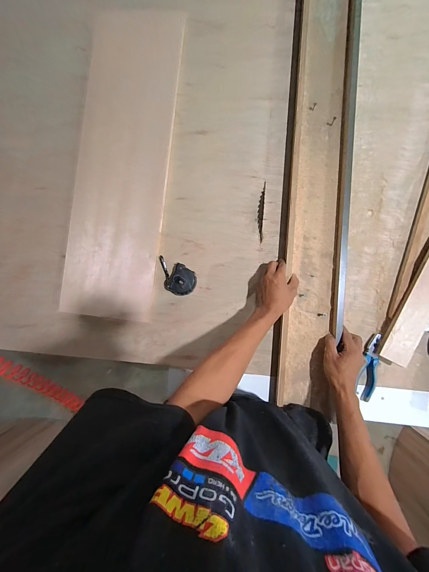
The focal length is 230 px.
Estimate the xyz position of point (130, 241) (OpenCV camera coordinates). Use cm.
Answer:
(-22.3, -11.8, 61.6)

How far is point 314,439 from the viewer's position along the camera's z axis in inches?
18.57

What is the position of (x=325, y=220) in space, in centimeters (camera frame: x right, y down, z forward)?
(27.6, -16.2, 57.6)

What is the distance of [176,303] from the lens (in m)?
0.616

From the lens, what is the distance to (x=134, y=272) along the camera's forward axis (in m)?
0.617

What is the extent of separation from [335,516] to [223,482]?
122 mm

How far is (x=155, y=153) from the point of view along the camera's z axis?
623mm

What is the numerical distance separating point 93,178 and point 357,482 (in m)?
0.848

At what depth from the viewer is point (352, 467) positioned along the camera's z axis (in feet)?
1.291

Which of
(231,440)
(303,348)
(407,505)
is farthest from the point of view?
(407,505)

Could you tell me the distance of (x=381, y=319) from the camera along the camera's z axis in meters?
0.570

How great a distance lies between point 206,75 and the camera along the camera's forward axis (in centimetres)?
62.9

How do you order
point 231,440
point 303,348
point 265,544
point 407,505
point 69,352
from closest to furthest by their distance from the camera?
point 265,544
point 231,440
point 303,348
point 69,352
point 407,505

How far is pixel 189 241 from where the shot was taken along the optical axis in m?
0.619

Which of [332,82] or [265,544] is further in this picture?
[332,82]

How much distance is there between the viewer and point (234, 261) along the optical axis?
613 millimetres

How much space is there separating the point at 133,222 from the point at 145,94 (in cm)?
33.9

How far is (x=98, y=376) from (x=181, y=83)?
1.695 metres

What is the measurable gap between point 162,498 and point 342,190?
2.160 ft

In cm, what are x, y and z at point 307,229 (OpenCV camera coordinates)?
(23.2, -14.2, 58.0)

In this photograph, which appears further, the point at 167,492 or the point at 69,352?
the point at 69,352

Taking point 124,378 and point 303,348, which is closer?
point 303,348

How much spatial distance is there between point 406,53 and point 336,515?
95.5 cm
